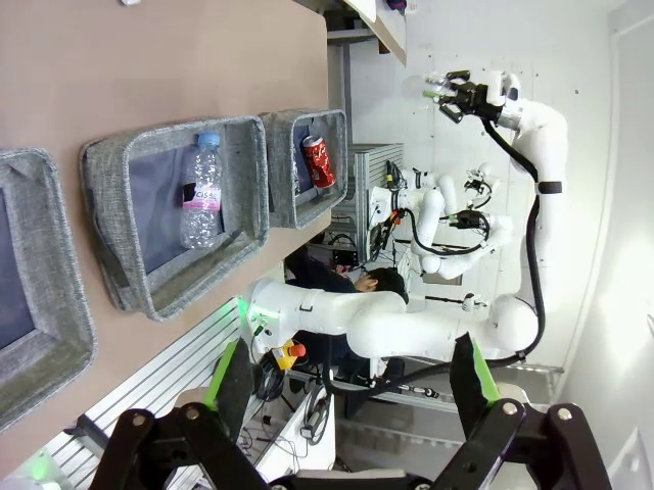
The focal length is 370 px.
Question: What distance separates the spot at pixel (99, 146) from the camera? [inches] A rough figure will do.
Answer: About 13 inches.

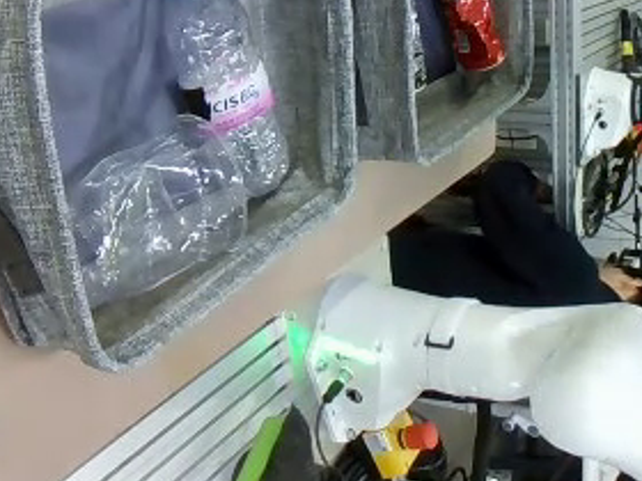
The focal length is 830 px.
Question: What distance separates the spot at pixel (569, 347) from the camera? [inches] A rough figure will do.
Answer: About 33 inches.

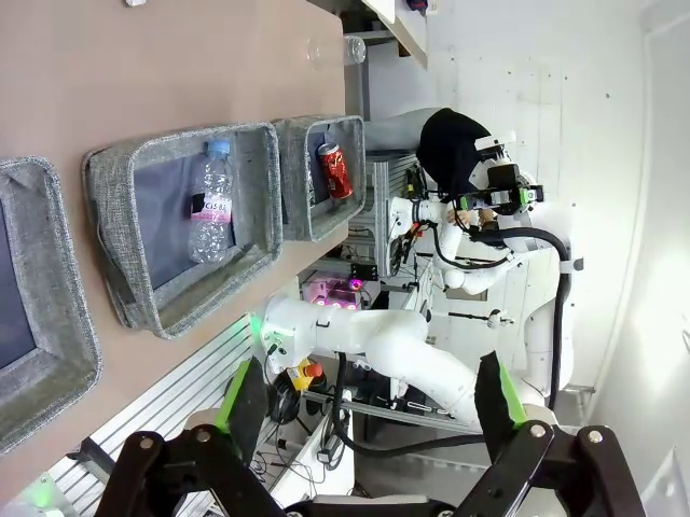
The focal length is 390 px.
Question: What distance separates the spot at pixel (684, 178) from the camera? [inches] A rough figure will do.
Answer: About 78 inches.

